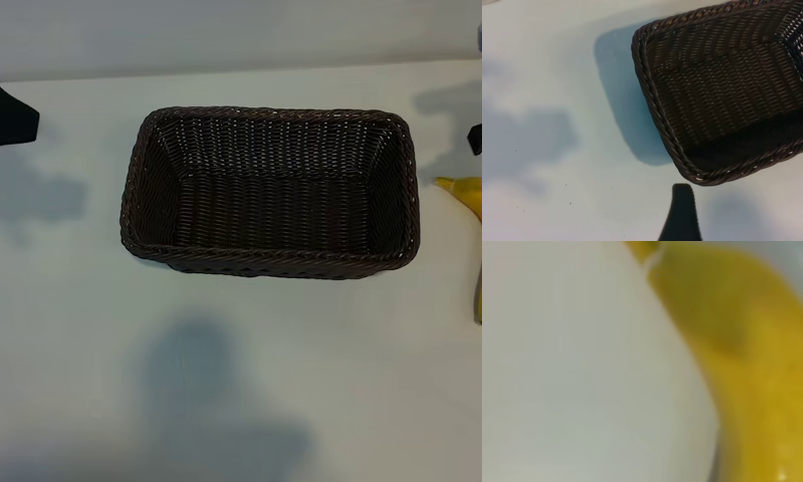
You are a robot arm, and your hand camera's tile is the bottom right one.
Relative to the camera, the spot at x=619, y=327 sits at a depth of 0.22 m.
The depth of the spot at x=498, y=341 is 0.21 m.
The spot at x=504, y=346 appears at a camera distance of 0.21 m.
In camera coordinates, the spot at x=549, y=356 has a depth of 0.22 m.
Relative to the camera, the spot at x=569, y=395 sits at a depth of 0.22 m.
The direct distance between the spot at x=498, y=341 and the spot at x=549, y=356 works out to 0.02 m.
